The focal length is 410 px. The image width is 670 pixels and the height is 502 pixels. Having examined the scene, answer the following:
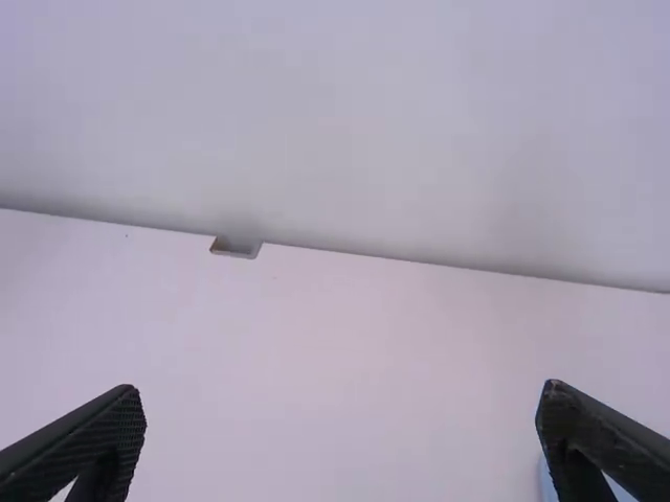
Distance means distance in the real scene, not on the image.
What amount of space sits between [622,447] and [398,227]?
1.474 ft

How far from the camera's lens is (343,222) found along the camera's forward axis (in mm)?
522

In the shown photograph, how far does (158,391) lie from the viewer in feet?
1.32

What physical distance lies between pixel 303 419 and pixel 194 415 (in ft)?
0.34

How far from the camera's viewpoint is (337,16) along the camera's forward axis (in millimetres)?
351

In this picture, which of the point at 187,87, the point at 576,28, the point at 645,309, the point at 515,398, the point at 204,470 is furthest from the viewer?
the point at 645,309

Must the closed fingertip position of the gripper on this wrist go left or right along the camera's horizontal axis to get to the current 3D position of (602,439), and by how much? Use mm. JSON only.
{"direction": "right", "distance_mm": 46}

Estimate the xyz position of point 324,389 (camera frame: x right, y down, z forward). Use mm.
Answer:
(-12, 132, 404)

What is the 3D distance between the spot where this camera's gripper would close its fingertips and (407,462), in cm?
30.6

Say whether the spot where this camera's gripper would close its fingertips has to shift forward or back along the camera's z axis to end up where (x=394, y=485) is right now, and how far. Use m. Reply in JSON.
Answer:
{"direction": "forward", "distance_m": 0.249}

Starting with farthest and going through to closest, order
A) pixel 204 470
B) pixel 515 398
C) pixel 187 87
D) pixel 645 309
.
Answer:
pixel 645 309 → pixel 187 87 → pixel 515 398 → pixel 204 470

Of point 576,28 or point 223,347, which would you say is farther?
point 223,347

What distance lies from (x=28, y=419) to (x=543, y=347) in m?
0.52

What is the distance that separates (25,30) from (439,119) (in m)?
0.43

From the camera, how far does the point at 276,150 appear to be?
465 mm

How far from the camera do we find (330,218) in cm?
52.1

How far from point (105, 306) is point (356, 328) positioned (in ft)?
0.96

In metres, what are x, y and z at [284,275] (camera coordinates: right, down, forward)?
(-0.064, 0.024, 0.508)

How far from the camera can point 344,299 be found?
482 mm

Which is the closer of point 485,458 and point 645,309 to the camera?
point 485,458

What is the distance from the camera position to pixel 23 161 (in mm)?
561

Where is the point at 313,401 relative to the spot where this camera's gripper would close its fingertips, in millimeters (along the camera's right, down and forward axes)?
(-23, 106, 302)

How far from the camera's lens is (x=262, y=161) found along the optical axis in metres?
0.48

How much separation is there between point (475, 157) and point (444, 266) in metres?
0.15

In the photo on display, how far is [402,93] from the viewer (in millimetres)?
388

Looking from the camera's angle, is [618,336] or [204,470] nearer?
[204,470]

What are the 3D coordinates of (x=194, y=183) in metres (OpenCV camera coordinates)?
(-0.183, -0.093, 0.527)
